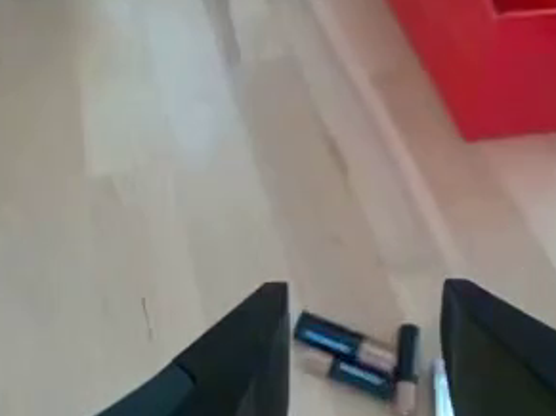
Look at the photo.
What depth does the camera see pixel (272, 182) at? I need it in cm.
It's roughly 35.6 centimetres from the lens.
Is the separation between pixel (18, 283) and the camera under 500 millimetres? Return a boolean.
true
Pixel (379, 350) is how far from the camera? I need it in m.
Maybe 0.282 metres.
